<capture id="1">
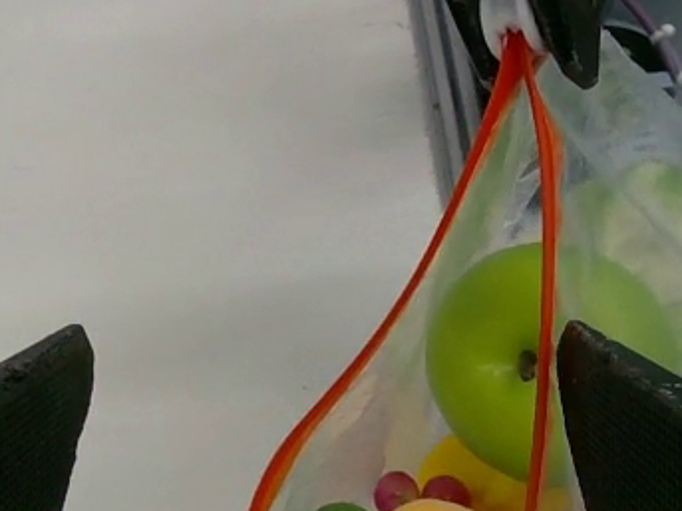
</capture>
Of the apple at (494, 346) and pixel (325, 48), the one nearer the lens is the apple at (494, 346).
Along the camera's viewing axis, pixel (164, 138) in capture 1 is 57 centimeters out.
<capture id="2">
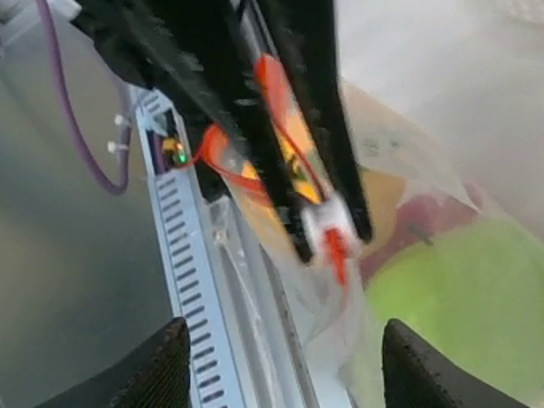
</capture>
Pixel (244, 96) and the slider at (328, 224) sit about 4 centimeters from each other.
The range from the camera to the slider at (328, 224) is 15 centimeters.
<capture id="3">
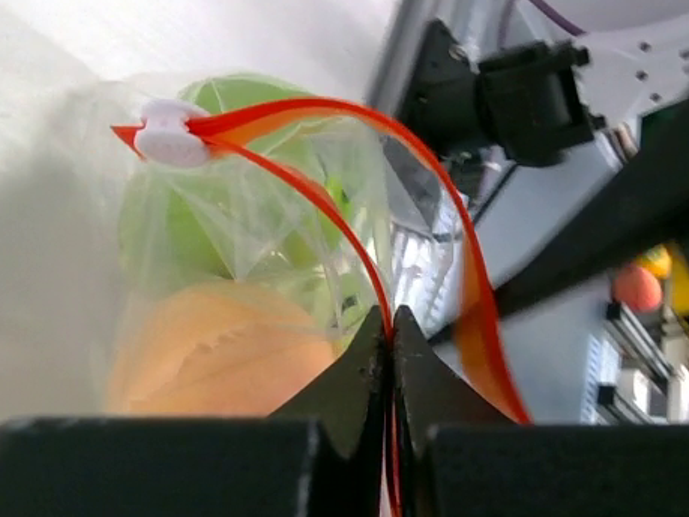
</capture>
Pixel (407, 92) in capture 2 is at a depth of 44 centimeters.
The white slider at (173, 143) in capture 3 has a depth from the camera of 16 centimeters.
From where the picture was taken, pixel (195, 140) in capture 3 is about 16 centimeters away.
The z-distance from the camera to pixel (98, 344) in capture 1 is 49 centimeters.
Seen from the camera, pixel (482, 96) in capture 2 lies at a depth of 41 centimeters.
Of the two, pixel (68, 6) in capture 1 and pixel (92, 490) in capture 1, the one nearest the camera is pixel (92, 490) in capture 1.
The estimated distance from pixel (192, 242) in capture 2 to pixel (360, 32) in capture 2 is 20 centimeters.
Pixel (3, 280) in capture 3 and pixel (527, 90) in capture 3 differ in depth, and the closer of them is pixel (3, 280) in capture 3.
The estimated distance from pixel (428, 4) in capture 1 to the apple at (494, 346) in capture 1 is 43 centimeters.
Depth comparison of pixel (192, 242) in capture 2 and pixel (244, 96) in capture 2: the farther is pixel (192, 242) in capture 2.
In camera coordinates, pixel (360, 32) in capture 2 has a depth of 48 centimeters.
